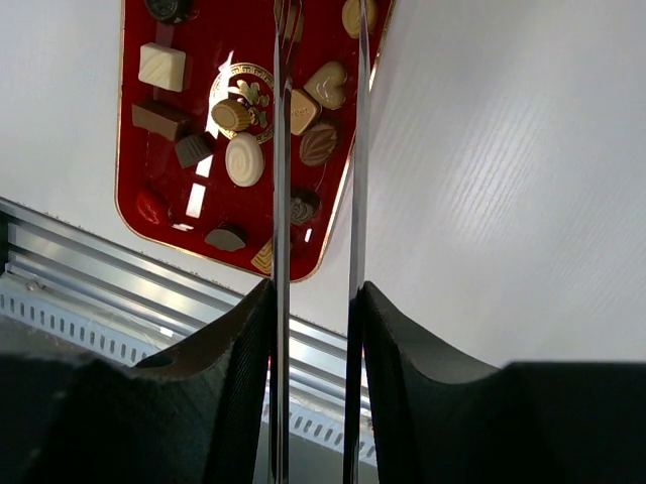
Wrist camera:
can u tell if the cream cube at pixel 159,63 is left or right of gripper left
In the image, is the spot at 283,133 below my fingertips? no
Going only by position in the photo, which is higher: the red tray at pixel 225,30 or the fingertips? the red tray at pixel 225,30
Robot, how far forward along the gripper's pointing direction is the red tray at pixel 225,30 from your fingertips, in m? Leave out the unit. 0.191
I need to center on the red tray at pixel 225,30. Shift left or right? left
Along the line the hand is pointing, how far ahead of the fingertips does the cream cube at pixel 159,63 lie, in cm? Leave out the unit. 17.5
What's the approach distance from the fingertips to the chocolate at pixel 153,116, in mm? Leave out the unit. 157
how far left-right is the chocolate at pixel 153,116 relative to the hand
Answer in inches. left by 4.5
